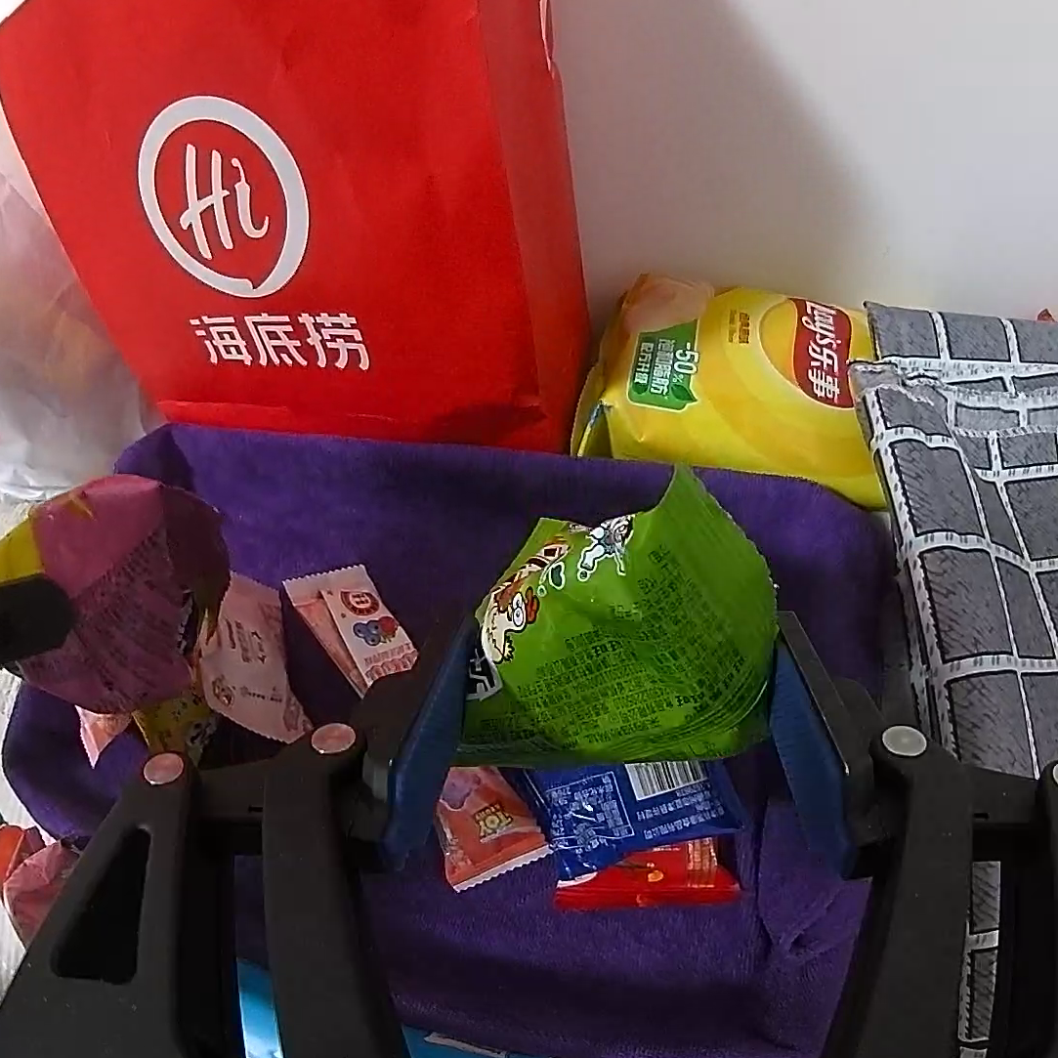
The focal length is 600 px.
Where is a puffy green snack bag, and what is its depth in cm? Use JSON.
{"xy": [625, 635], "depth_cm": 8.7}
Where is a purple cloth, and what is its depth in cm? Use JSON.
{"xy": [723, 970], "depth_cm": 13.6}
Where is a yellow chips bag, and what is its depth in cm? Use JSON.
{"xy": [706, 375], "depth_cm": 24.9}
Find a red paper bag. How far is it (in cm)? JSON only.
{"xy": [283, 110], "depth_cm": 13.5}
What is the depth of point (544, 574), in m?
0.094
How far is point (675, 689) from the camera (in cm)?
9.0
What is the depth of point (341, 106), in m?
0.134
